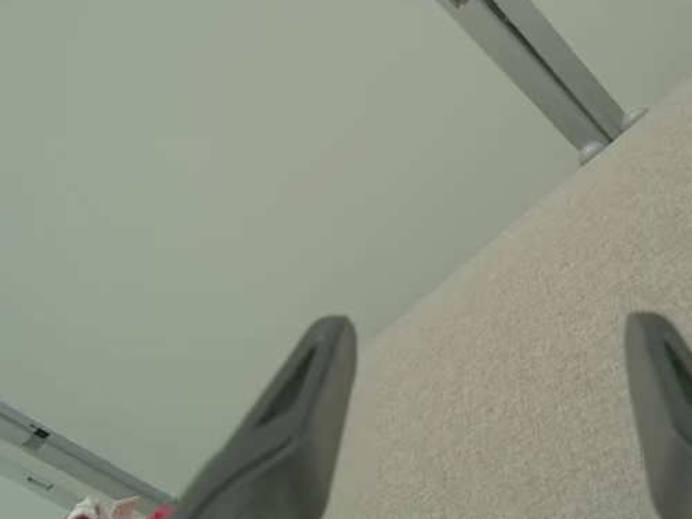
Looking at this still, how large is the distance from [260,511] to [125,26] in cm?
87.2

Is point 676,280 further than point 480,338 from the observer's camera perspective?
No

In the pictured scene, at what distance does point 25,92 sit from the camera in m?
0.93

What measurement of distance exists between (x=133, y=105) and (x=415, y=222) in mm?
384

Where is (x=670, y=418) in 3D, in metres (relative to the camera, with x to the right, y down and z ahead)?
(0.041, 0.020, 0.080)

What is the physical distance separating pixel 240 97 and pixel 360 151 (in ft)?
0.52

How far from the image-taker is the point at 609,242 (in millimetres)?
371

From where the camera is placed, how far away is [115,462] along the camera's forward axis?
1.29m

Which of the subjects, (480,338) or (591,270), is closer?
(591,270)

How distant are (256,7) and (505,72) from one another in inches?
11.72

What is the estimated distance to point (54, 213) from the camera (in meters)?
1.02

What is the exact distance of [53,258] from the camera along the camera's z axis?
1.06 m

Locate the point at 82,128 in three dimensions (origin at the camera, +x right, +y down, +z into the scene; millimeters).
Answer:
(-330, -167, 943)

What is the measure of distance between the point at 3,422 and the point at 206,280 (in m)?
0.48

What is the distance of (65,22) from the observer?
872mm

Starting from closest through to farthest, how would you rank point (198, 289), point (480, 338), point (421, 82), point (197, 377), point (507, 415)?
point (507, 415) < point (480, 338) < point (421, 82) < point (198, 289) < point (197, 377)

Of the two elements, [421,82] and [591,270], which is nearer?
[591,270]

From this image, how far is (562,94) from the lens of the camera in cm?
80.3

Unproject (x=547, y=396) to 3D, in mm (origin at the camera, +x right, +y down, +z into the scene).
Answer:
(100, 68, 325)

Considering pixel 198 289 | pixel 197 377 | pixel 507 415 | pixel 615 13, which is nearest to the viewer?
pixel 507 415

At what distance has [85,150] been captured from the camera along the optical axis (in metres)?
0.96

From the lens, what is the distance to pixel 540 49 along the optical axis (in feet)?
2.55

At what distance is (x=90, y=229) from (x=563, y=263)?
2.601 feet
